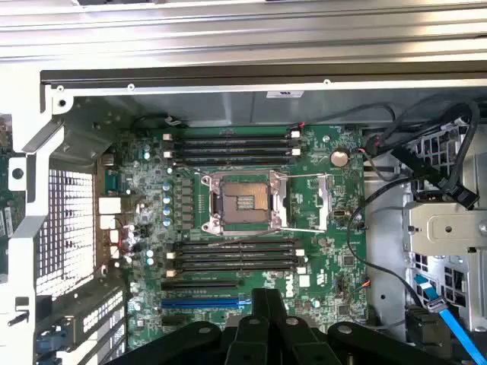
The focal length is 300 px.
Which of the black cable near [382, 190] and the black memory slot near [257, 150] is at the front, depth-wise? The black cable
